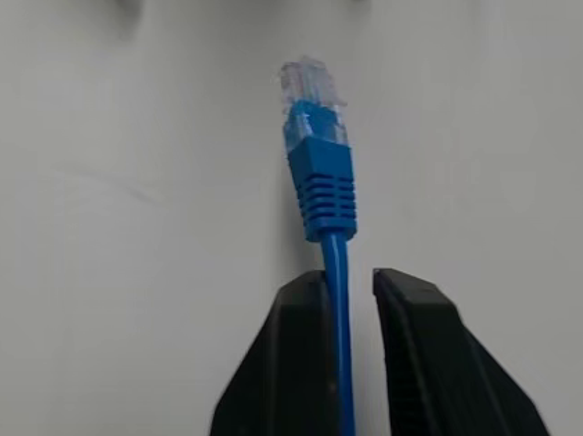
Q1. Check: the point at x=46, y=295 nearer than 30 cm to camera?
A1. yep

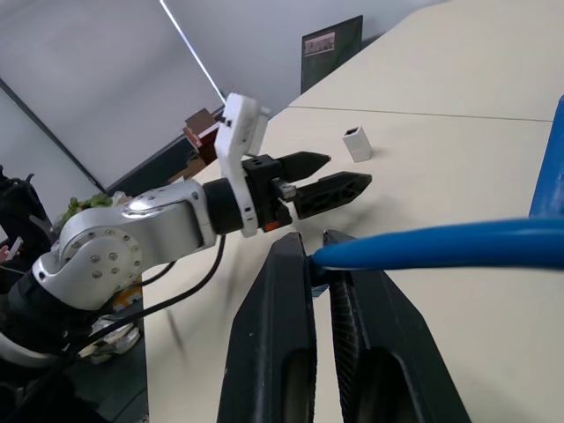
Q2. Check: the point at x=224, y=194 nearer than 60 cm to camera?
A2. yep

